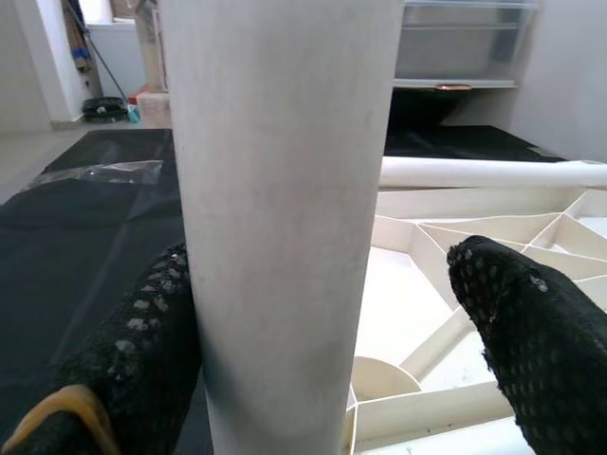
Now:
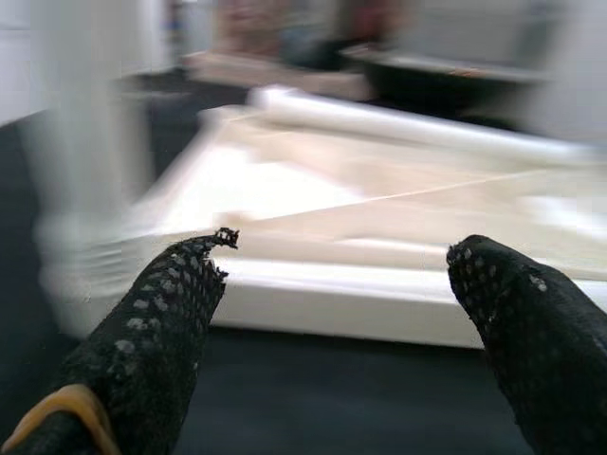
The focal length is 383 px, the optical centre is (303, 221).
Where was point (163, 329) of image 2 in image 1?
on the gripper
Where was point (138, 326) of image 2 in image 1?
on the gripper
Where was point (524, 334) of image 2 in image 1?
on the gripper
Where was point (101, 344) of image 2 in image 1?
on the gripper
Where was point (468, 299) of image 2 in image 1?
on the gripper
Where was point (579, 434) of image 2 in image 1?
on the gripper
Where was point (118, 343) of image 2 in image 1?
on the gripper
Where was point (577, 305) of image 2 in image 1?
on the gripper
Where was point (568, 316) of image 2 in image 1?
on the gripper
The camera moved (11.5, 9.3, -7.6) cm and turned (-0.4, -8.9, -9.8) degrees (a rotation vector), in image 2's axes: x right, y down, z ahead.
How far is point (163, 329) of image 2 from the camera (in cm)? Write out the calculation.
Same point in image 1: it moves with the camera, so can't triangulate
Estimated depth ≈ 6.6 cm
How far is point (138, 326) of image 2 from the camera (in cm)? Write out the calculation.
Same point in image 1: it moves with the camera, so can't triangulate
Estimated depth ≈ 6.2 cm
